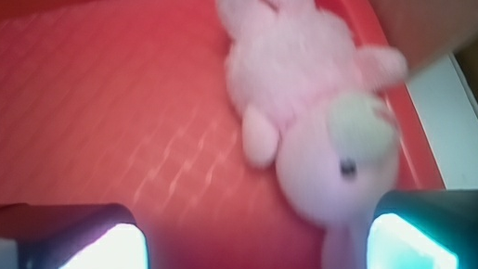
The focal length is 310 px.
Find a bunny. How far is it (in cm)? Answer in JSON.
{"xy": [303, 85], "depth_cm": 8.5}
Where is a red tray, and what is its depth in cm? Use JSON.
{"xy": [96, 41], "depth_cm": 11.4}
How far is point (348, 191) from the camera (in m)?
0.079
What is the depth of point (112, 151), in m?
0.101
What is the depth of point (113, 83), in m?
0.109
